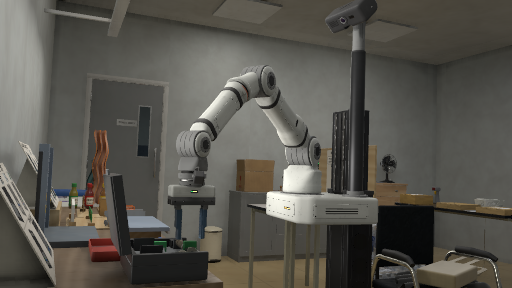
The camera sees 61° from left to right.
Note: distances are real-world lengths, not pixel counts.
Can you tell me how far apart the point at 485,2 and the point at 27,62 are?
13.561 ft

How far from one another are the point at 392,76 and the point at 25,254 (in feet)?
20.068

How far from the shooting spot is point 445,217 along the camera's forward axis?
6.435 meters

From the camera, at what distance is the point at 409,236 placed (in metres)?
2.589

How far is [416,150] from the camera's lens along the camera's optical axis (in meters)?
6.528

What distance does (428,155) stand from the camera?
661.6 cm

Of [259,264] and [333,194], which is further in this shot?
[259,264]

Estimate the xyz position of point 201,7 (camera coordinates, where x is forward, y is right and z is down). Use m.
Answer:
(4.721, -0.593, -1.485)

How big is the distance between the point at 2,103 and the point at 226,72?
387.4cm

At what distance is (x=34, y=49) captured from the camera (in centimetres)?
268.5

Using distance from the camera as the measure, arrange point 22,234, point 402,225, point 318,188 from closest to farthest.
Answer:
1. point 22,234
2. point 318,188
3. point 402,225

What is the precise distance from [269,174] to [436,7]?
100.52 inches

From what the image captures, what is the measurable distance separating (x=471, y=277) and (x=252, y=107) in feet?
11.952

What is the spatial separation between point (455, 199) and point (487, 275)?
1.696 m

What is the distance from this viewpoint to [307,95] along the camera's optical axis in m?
5.830

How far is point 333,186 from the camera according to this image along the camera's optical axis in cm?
172.5

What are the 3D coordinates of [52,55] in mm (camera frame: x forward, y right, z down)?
(4583, -2150, -935)

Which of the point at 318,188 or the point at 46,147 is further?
the point at 318,188

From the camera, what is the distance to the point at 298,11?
473.1 centimetres

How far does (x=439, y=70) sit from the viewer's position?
6.708 meters

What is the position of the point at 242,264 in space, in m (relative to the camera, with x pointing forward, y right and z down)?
(4.847, -0.151, 1.346)

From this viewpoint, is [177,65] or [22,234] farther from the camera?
[177,65]

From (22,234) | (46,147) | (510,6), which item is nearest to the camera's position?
(22,234)
